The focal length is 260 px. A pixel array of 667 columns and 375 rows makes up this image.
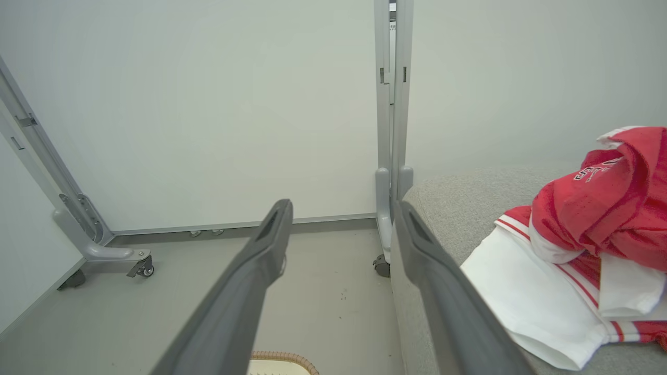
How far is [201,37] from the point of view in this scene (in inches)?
23.65

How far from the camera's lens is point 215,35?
599 mm

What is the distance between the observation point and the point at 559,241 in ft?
0.770

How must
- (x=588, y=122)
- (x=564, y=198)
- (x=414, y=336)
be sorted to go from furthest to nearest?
(x=588, y=122)
(x=414, y=336)
(x=564, y=198)

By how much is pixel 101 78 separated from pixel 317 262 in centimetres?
79.3

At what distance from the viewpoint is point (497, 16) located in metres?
0.561

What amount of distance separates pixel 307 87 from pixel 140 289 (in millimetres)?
803

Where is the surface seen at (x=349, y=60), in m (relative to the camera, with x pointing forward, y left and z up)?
(0.624, -0.037, 0.360)

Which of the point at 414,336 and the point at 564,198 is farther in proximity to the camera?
the point at 414,336

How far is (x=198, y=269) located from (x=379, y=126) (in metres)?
0.734

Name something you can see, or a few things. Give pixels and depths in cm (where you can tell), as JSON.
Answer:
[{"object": "seat", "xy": [458, 208], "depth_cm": 37.4}, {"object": "clothing", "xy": [589, 250]}]

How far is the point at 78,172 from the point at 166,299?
51.9 centimetres

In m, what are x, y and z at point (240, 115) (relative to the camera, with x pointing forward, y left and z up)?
(0.699, 0.259, 0.249)

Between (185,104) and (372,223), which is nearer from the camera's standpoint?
(185,104)

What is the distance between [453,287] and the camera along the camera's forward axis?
0.224ft

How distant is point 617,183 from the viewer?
0.172m

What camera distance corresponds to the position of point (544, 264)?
251 mm

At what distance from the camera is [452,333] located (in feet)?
0.199
